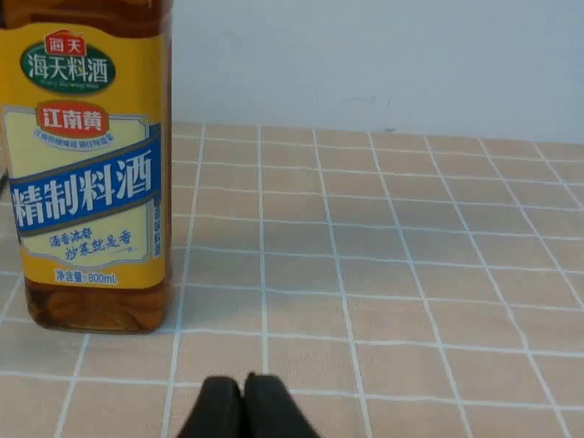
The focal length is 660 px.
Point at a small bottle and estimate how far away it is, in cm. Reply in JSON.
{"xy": [79, 31], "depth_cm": 27.0}
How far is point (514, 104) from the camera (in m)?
0.61
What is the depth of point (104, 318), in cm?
36.4
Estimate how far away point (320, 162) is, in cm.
56.9
